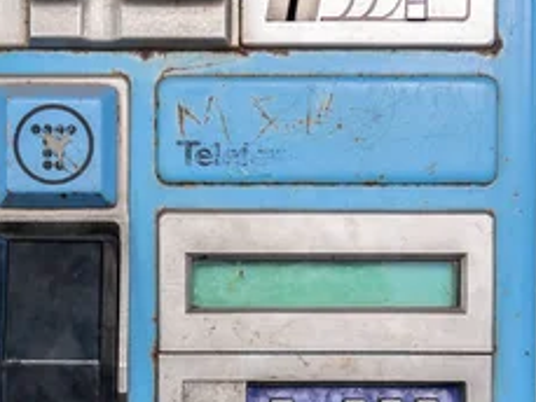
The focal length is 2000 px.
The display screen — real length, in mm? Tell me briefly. Maybe 116mm.
